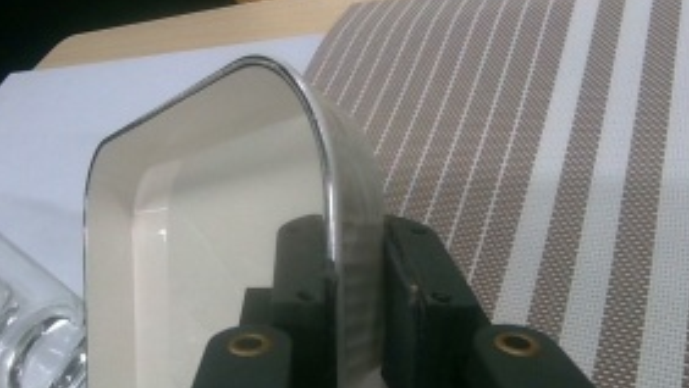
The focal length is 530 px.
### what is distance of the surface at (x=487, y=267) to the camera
8.1 inches

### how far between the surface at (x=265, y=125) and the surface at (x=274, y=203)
0.9 inches

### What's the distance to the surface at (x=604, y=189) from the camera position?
8.2 inches

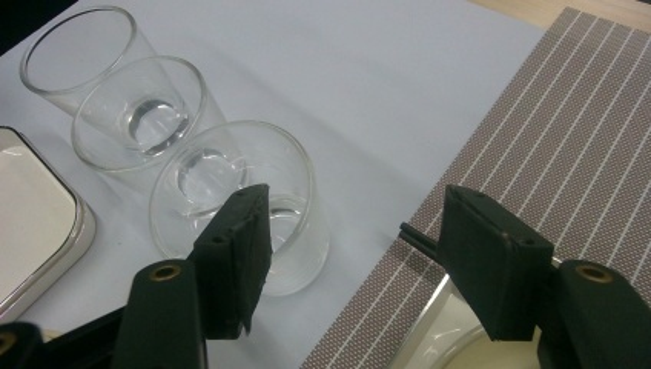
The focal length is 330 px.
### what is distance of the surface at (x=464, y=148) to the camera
9.0 inches

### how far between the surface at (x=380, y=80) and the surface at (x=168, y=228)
7.5 inches

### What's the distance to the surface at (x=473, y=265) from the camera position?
3.2 inches

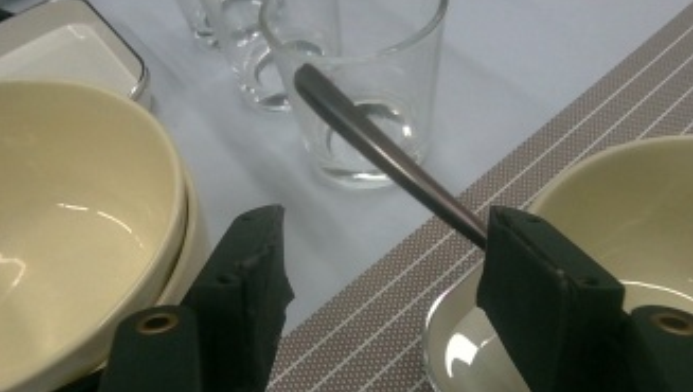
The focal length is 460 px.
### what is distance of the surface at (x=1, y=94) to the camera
6.7 inches

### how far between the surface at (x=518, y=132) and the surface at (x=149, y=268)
7.6 inches

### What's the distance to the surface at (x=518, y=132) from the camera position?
9.6 inches

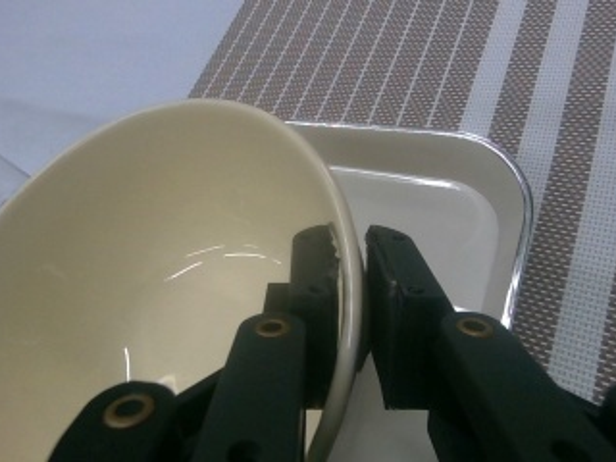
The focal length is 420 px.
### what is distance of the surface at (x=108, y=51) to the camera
11.8 inches

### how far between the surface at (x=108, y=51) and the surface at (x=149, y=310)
9.2 inches

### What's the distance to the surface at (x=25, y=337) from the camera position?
4.5 inches

